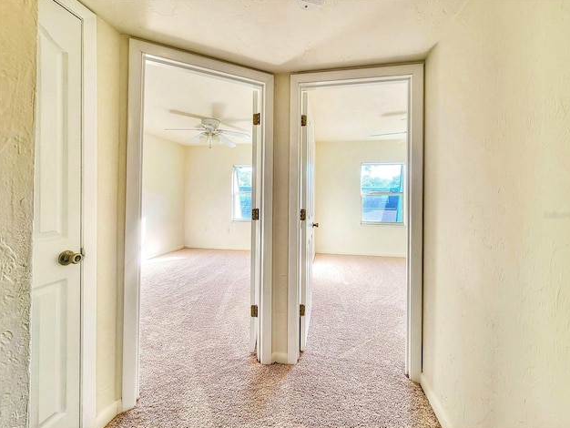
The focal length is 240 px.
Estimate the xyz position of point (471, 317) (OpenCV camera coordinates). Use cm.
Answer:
(75, 42, 94)

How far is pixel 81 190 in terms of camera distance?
1069 mm

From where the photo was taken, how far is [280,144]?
159 cm

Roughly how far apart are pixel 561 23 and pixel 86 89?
165cm

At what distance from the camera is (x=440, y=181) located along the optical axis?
1.22m

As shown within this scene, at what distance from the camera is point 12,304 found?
45 centimetres

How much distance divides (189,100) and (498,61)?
2.98 m

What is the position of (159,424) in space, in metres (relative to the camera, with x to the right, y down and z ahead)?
(-0.63, 1.06, 1.18)

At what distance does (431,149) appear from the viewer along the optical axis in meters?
1.33

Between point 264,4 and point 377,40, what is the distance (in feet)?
2.01

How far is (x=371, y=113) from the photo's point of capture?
323cm

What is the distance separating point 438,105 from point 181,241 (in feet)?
17.8

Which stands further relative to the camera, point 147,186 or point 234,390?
point 147,186

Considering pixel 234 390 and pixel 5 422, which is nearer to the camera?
pixel 5 422

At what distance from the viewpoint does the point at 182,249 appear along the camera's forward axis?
17.6 feet

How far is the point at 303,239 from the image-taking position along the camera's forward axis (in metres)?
1.72

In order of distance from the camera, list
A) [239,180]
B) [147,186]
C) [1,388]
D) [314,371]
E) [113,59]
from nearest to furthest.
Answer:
[1,388] < [113,59] < [314,371] < [147,186] < [239,180]

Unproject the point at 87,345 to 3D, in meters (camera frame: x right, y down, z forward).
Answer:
(-0.91, 0.61, 1.10)

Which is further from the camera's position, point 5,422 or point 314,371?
point 314,371

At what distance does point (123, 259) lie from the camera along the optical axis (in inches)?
48.7

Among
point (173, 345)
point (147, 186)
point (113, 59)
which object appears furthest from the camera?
point (147, 186)

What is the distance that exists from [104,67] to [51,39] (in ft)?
0.72

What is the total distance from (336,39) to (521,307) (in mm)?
1374
